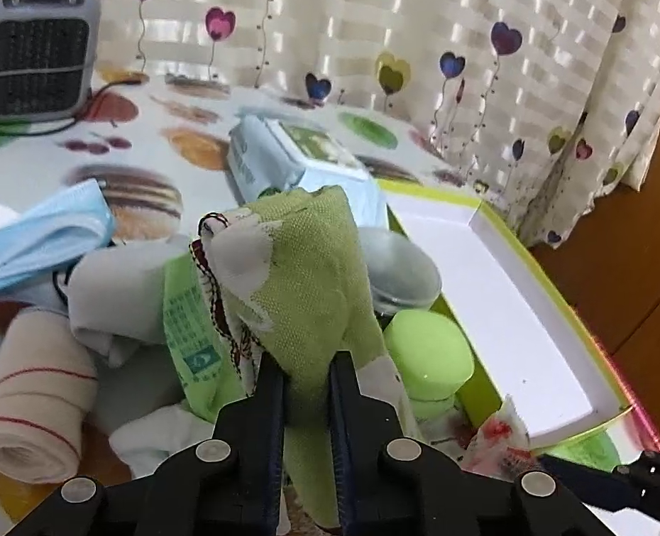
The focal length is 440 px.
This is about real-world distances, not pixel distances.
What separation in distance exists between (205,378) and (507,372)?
0.780 ft

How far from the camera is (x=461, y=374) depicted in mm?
213

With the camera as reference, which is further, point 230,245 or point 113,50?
point 113,50

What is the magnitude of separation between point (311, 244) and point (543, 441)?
250 mm

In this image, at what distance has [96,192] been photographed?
210mm

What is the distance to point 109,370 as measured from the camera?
0.669 ft

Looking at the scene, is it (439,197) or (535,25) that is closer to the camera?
(439,197)

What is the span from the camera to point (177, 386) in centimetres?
21.4

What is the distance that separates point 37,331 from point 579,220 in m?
1.189

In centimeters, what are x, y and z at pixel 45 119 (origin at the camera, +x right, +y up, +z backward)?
(-27.3, 14.2, -34.0)

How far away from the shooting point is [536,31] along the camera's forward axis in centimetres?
68.9

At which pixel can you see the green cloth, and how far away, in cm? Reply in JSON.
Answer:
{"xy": [303, 267], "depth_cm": 11.6}

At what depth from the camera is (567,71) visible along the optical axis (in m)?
0.763

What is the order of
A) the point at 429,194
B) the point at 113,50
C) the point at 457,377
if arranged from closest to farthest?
1. the point at 457,377
2. the point at 429,194
3. the point at 113,50

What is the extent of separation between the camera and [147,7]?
0.465m

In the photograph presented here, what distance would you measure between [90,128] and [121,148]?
0.048 meters

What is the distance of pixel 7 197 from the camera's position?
259 millimetres

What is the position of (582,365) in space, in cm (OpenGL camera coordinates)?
(22.6, -8.9, -33.8)
